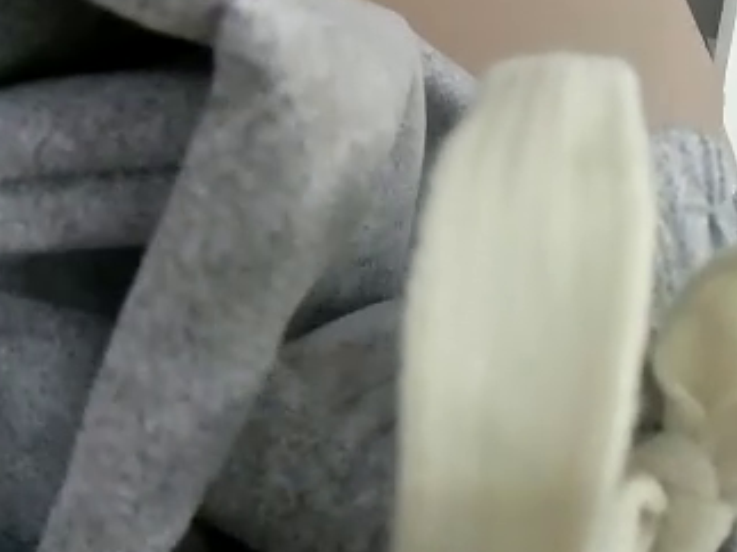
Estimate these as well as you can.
### point (263, 65) further from lens than point (683, 10)
no

### How far into the scene is point (653, 10), counting from the camera in cm?
37.4

### For this image, is point (464, 37) less than 44 cm away from the camera?
yes

### I want to know how far point (683, 10) is from point (653, 10). Use cm.
7.1

### Compute the depth of point (131, 423) in camera coordinates. Use cm.
5.6

### how far between point (464, 37) and point (263, 65)
Use cm.
16.2

